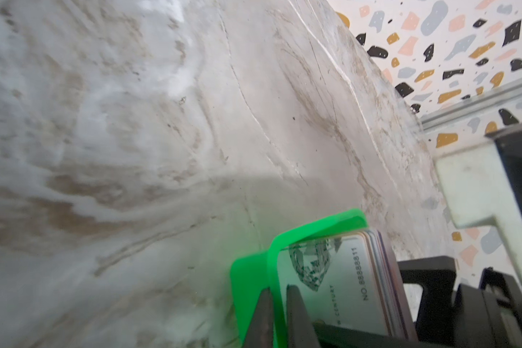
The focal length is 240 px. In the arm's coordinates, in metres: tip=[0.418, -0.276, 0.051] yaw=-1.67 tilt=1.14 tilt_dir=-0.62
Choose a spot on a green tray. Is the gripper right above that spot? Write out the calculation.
Green tray: pixel (248, 287)
Going straight down, the gripper lands at: (235, 298)
Offset right in the image ≈ 0.000 m
Offset up in the image ≈ 0.005 m
Image right, in the arm's axes = (cos(yaw), sin(yaw)) = (cos(-1.67), sin(-1.67)) = (-0.099, -0.995)
Image up, in the arm's axes = (-sin(yaw), cos(yaw)) = (0.995, -0.099)
Move = offset right * image right + offset up * image up = 0.000 * (-0.099, -0.995) + 0.005 * (0.995, -0.099) = (0.005, 0.000) m
Goal = tip + move = (0.418, -0.276) + (0.005, 0.000) = (0.423, -0.276) m
Distance to move = sqrt(0.005^2 + 0.000^2) = 0.005 m
Lined up (within 0.02 m)? 0.005 < 0.02, so yes
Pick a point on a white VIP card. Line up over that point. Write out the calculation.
White VIP card: pixel (330, 267)
Going straight down, the gripper lands at: (235, 298)
Offset right in the image ≈ 0.022 m
Offset up in the image ≈ 0.012 m
Image right, in the arm's axes = (cos(yaw), sin(yaw)) = (cos(-1.67), sin(-1.67)) = (-0.099, -0.995)
Image up, in the arm's axes = (-sin(yaw), cos(yaw)) = (0.995, -0.099)
Move = offset right * image right + offset up * image up = 0.022 * (-0.099, -0.995) + 0.012 * (0.995, -0.099) = (0.010, -0.023) m
Goal = tip + move = (0.418, -0.276) + (0.010, -0.023) = (0.428, -0.299) m
Distance to move = sqrt(0.010^2 + (-0.023)^2) = 0.025 m
Lined up already (within 0.02 m)? 0.025 >= 0.02, so no
